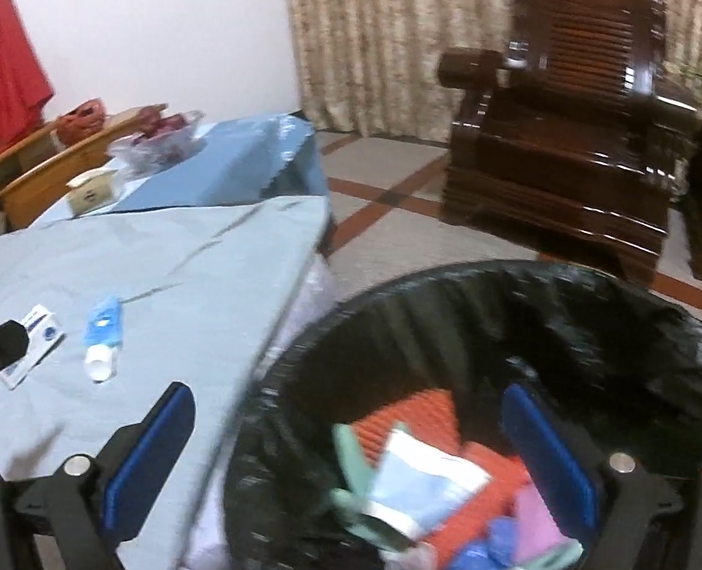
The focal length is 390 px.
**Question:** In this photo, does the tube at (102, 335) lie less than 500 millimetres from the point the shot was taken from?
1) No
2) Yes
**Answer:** 2

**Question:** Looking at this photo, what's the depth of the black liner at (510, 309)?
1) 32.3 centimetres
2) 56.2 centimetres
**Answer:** 1

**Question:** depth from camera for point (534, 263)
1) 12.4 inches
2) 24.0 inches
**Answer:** 1

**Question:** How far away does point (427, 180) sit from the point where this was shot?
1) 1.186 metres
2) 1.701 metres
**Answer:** 2

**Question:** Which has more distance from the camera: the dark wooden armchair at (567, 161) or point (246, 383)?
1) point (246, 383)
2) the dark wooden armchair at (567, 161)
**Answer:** 2

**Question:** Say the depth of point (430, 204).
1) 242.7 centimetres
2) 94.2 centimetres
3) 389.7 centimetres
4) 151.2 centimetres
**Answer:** 4

